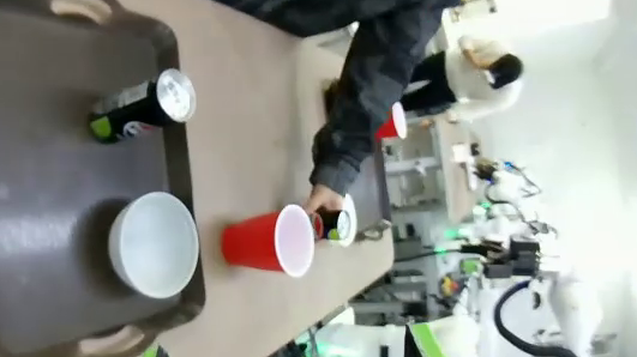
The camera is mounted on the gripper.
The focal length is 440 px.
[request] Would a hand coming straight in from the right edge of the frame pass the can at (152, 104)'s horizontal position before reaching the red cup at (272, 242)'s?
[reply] no
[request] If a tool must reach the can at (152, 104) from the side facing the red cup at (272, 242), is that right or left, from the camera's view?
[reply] right
